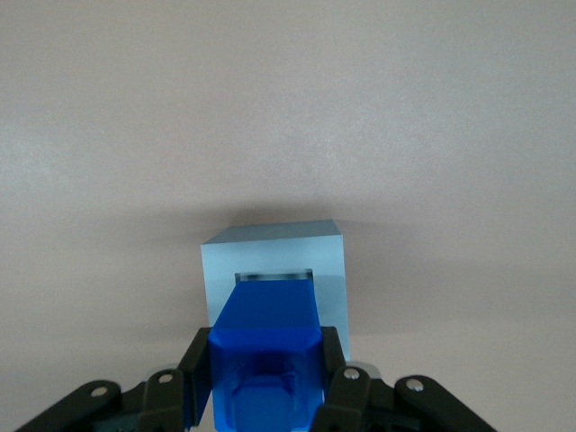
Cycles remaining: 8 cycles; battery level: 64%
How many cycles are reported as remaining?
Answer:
8 cycles
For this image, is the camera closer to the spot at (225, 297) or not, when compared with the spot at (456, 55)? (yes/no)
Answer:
Yes
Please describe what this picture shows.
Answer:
The picture shows a bright blue part between two black mechanical arms, in front of a light blue box-shaped object on a plain, pale surface.
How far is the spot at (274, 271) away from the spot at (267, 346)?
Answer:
8.5 cm
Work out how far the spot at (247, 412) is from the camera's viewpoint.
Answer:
12.6 cm
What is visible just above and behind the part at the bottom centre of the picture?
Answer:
A light blue box-shaped object
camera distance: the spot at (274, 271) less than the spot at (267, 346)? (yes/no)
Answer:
No
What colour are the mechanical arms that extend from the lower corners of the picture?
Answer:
The mechanical arms are black.
